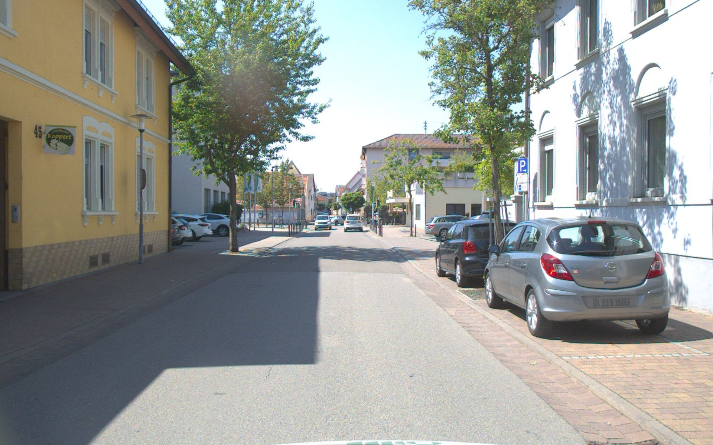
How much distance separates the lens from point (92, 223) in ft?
51.3

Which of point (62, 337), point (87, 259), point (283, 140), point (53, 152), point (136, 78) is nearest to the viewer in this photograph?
point (62, 337)

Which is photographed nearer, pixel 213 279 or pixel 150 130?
pixel 213 279

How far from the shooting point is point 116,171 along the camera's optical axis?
17714mm

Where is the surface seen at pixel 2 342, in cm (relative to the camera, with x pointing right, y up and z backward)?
(-515, -170, -859)

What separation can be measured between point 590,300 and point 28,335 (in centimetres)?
810

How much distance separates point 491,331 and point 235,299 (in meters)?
5.75

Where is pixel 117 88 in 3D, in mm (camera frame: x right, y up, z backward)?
(-7349, 3730, -17987)

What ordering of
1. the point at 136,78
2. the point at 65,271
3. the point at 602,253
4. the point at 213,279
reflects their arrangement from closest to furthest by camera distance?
1. the point at 602,253
2. the point at 65,271
3. the point at 213,279
4. the point at 136,78

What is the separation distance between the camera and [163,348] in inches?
316

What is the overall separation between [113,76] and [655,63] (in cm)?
1438

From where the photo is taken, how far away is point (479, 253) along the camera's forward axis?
42.7 ft

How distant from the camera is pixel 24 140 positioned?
12129 mm

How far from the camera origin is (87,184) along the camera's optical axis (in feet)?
52.9

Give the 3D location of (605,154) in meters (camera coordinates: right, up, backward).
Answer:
(5.23, 1.32, -12.92)

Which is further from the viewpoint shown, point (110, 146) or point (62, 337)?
point (110, 146)

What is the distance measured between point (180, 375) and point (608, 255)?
5.04 meters

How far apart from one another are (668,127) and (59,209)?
12813 mm

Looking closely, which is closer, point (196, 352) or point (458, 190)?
point (196, 352)

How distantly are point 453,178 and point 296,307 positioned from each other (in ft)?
161

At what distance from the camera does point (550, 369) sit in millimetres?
7007

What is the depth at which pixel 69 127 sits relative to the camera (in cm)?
1447

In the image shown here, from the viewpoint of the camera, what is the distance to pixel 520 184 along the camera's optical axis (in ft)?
56.2
